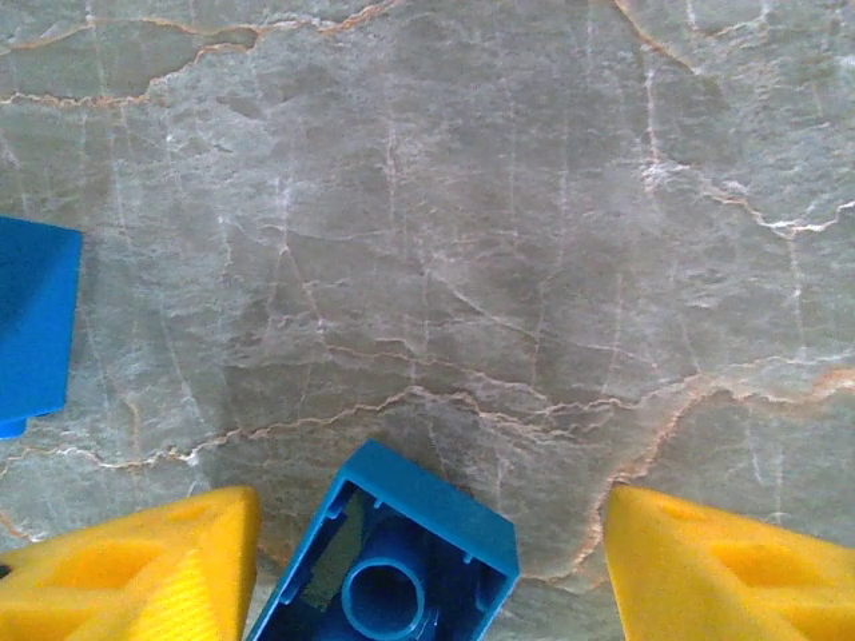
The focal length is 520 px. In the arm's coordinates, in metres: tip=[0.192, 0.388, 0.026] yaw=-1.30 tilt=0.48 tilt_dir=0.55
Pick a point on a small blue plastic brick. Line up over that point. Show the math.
Small blue plastic brick: pixel (402, 557)
Going straight down, the gripper lands at: (435, 512)
Gap right in the image: about -0.003 m
Gap up in the image: about -0.002 m
Image right, in the arm's axes = (cos(yaw), sin(yaw)) = (cos(-1.30), sin(-1.30)) = (0.267, -0.964)
Image up, in the arm's axes = (-sin(yaw), cos(yaw)) = (0.964, 0.267)
Move = gap right * image right + gap up * image up = -0.003 * (0.267, -0.964) + (-0.002) * (0.964, 0.267) = (-0.003, 0.002) m
New position = tip + move = (0.192, 0.388) + (-0.003, 0.002) = (0.189, 0.390) m
Length of the move = sqrt((-0.003)^2 + 0.002^2) = 0.004 m
Lined up to begin with (within 0.02 m)? 0.004 < 0.02, so yes
